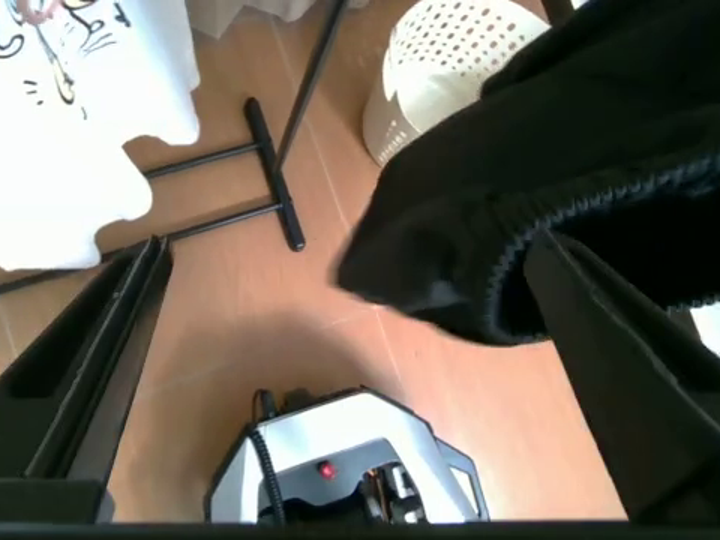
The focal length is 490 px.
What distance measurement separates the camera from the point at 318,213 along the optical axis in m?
1.267

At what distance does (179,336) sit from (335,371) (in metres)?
0.389

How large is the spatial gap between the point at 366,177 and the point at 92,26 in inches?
33.59

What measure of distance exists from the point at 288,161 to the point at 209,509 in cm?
82.0

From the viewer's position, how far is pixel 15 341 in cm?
103.5

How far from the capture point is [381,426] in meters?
0.985

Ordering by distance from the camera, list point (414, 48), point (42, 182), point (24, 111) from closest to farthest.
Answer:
point (24, 111) → point (42, 182) → point (414, 48)

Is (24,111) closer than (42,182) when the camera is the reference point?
Yes

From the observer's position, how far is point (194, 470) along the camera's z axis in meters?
1.111

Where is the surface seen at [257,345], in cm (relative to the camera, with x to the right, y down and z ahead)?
(-25.2, 18.3, 118.6)

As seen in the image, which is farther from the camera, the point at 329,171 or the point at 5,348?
the point at 329,171

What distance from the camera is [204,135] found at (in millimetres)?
1208

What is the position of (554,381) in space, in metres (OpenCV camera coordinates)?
(0.525, 0.305, 1.400)

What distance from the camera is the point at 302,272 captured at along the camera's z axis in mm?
1237

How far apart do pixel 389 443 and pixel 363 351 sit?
0.305 meters

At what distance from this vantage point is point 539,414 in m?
1.376

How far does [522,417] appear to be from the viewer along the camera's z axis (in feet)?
4.467

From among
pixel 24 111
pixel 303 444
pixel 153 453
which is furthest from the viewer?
pixel 153 453

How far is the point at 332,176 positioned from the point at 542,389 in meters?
0.808

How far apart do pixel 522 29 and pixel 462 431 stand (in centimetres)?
98.0

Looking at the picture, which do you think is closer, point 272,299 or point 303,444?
point 303,444

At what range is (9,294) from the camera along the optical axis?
3.425ft

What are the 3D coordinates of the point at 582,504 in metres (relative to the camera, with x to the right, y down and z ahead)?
(0.594, 0.631, 1.380)
